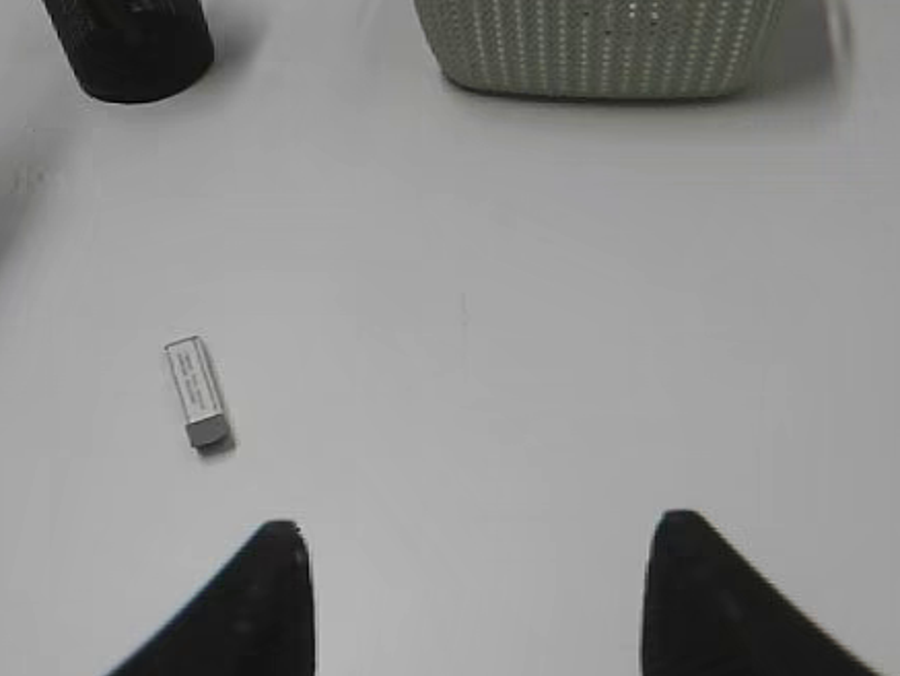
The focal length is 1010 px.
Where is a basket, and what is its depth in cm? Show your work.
Pixel: (555, 13)
Endpoints: (419, 14), (779, 14)
Size in the image = 779 − 419 = 360 px
Physical size ≈ 16.8 cm
Distance from the camera = focal length × physical size / size in the image = 1010 × 16.8 / 360 = 47.1 cm
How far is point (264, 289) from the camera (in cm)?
43.9
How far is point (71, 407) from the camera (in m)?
0.404
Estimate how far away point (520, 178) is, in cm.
47.6
